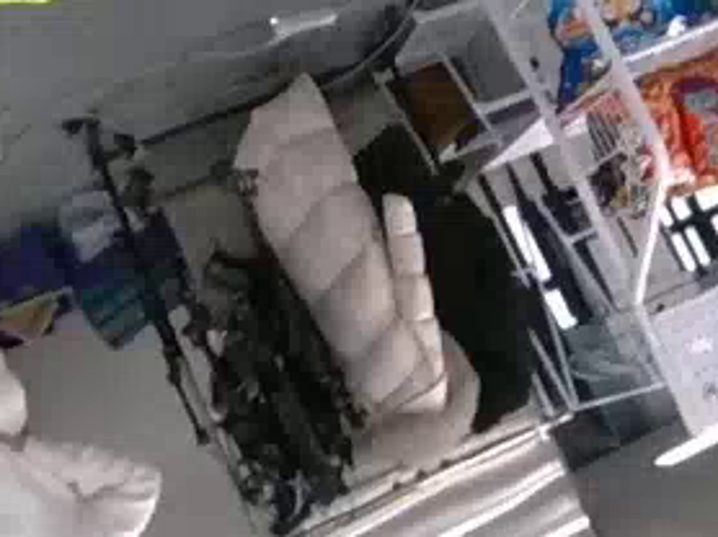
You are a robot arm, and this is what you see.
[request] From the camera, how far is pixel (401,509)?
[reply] about 3.75 m
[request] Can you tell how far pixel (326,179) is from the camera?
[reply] about 3.34 m
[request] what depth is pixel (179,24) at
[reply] about 2.95 m
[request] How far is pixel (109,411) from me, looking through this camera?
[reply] about 4.02 m
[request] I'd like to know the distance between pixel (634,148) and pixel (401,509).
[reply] about 2.45 m
